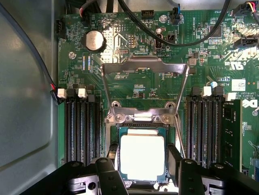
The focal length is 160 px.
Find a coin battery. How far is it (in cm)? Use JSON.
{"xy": [94, 41], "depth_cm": 16.3}
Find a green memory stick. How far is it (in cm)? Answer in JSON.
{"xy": [231, 133], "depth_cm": 13.8}
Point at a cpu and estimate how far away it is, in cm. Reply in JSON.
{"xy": [142, 156], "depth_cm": 15.2}
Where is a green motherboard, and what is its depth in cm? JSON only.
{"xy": [121, 48], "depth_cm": 16.6}
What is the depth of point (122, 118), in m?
0.160
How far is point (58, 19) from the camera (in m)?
0.166
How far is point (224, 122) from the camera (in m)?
0.149
